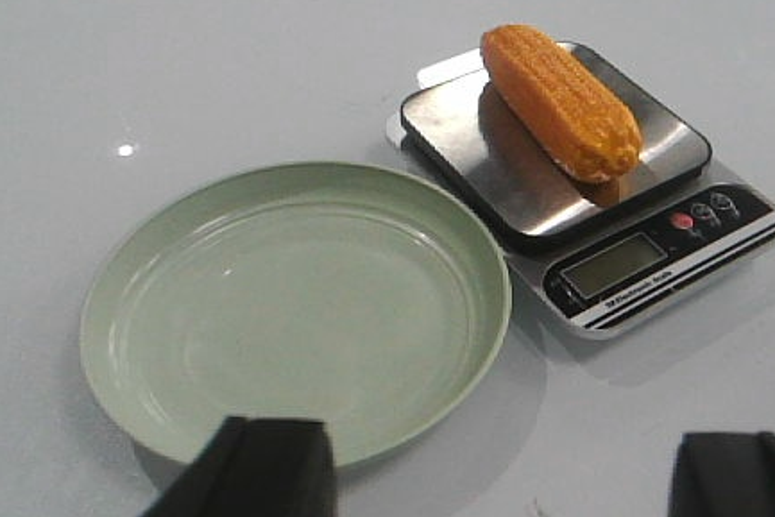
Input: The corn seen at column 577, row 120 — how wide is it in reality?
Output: About 0.044 m.
